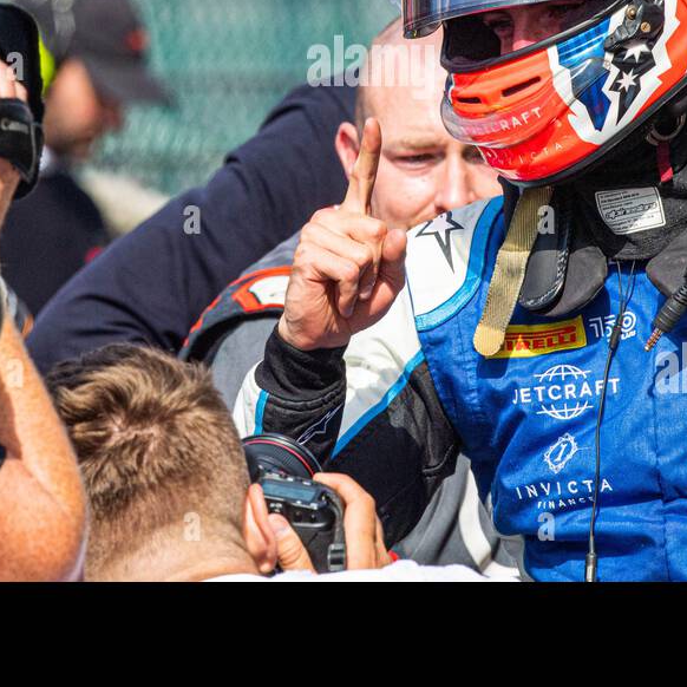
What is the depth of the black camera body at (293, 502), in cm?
250.2
